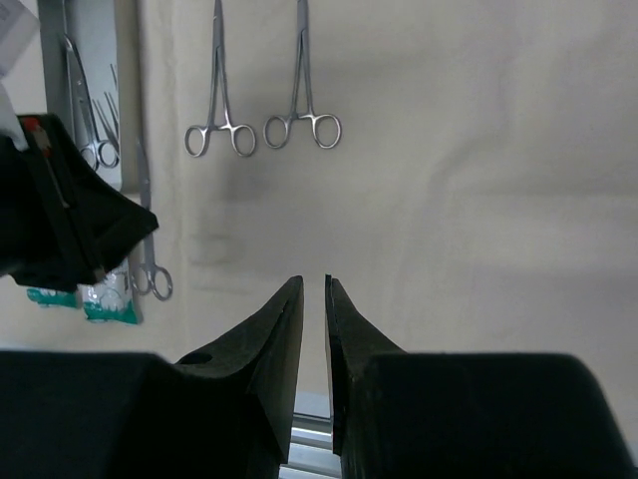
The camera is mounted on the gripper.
Input: Please tell me whether the spot at (522, 115) or the spot at (347, 335) is farther from the camera.
Options: the spot at (347, 335) | the spot at (522, 115)
Output: the spot at (522, 115)
Input: Please report the distance between the lens and the spot at (476, 278).
Options: 57.3 centimetres | 31.9 centimetres
Output: 31.9 centimetres
Input: Estimate the camera's range to the spot at (430, 66).
Options: 19.8 centimetres | 30.4 centimetres | 12.8 centimetres | 8.3 centimetres
Output: 30.4 centimetres
